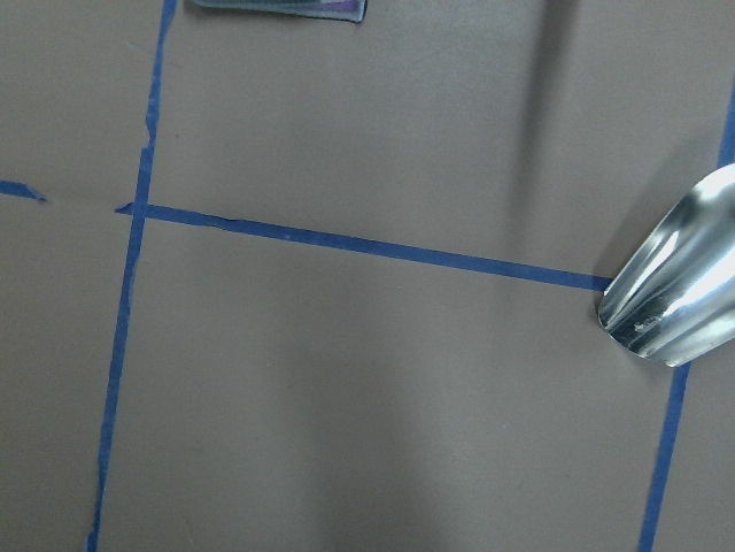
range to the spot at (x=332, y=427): 38.8 cm.
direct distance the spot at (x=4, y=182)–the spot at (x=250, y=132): 19.4 cm.
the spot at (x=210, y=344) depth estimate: 39.3 cm.
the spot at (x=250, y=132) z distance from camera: 38.3 cm.
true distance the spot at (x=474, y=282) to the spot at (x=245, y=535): 25.4 cm.
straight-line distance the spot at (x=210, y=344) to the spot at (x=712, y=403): 35.8 cm.
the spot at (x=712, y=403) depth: 36.6 cm.
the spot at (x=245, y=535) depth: 39.7 cm.
